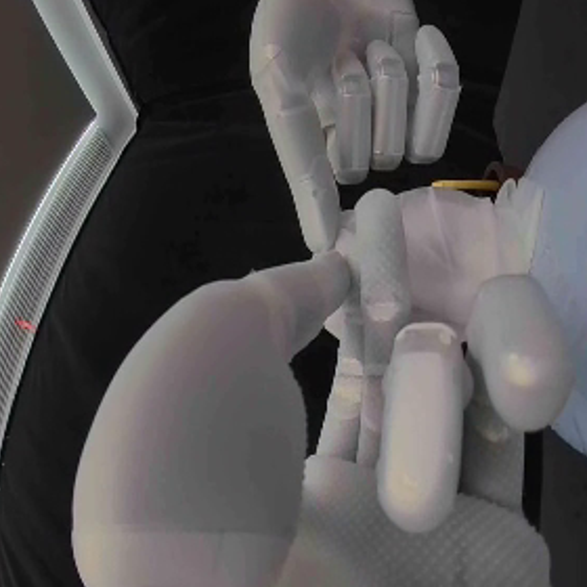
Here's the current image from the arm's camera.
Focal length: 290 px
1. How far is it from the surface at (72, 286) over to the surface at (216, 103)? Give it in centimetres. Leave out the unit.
86.2
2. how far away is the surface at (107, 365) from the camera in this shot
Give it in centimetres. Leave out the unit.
78.4
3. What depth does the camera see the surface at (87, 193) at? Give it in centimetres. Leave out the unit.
112.8
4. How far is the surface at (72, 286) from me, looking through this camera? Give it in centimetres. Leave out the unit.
96.8
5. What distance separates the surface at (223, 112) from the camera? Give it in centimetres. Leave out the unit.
112.5
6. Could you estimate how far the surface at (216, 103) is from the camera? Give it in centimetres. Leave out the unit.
114.9
